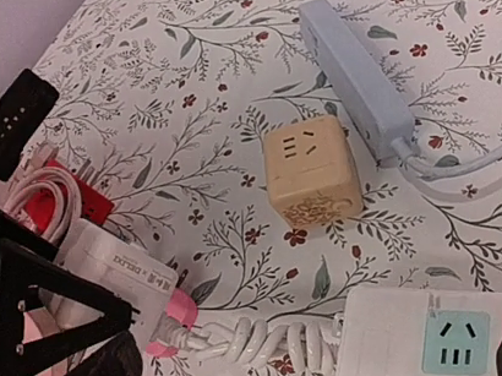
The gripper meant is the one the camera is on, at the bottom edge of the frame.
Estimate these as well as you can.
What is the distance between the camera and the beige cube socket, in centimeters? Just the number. 26.1
